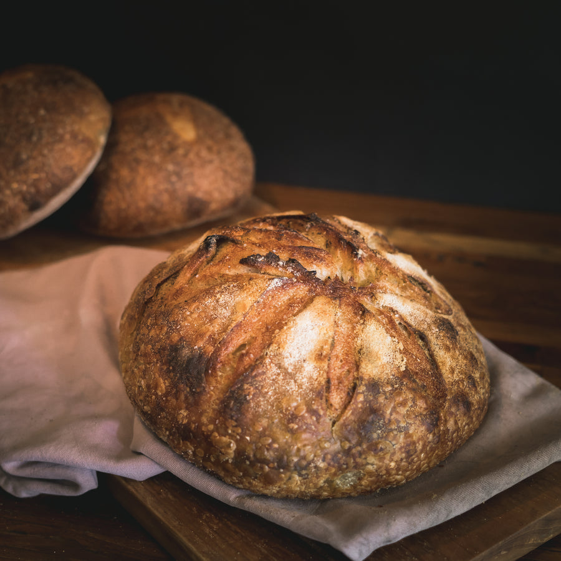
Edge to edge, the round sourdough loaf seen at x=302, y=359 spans 22.5cm.
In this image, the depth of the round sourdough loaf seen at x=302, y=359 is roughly 57.0cm.
